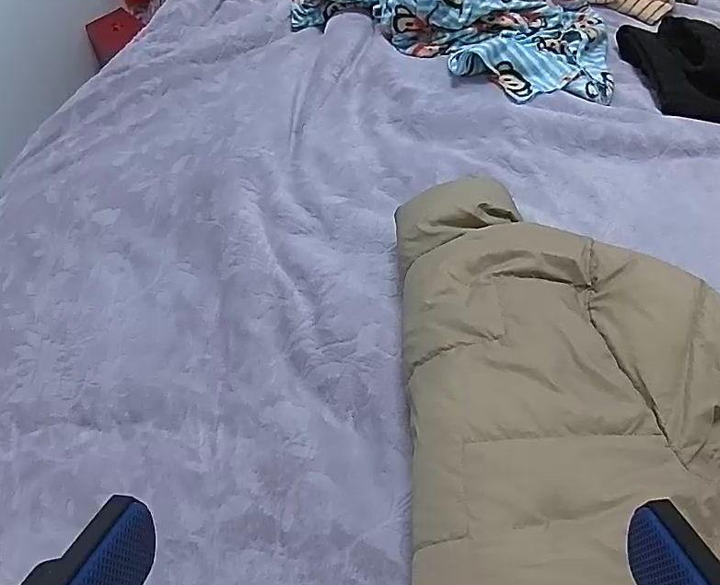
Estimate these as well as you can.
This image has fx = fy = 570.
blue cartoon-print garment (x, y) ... [466, 8]
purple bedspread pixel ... [199, 308]
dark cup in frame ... NO
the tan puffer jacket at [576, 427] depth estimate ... 32.2 centimetres
